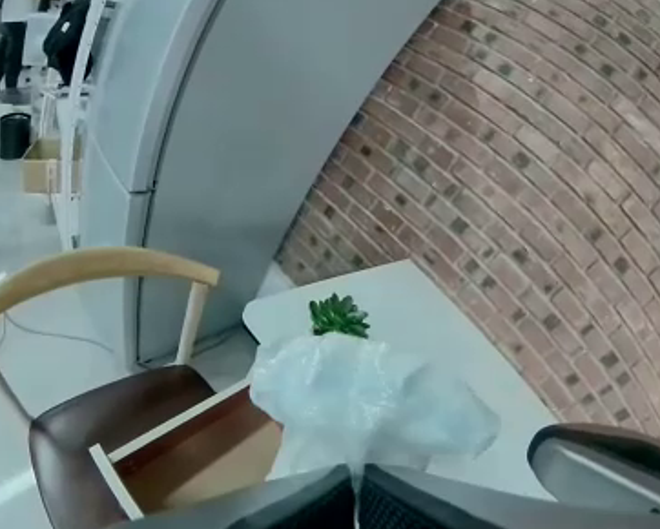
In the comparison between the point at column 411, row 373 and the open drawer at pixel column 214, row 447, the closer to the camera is the point at column 411, row 373.
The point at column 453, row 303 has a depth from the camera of 75.7 centimetres.
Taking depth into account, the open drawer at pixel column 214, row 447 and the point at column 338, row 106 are 84.4 centimetres apart.
